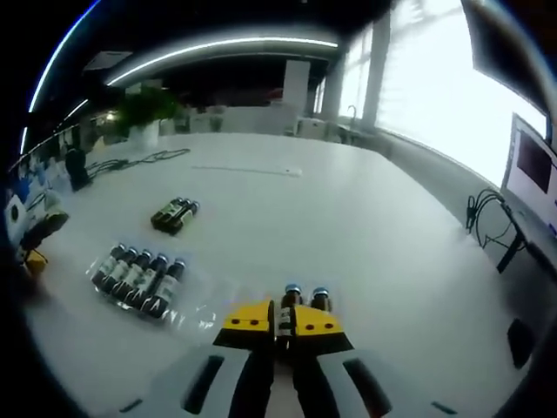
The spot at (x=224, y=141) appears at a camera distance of 74 centimeters.
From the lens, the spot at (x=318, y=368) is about 5 centimeters away.
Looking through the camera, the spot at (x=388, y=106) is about 143 centimeters away.
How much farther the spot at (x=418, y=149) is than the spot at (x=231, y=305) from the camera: 90 centimeters.
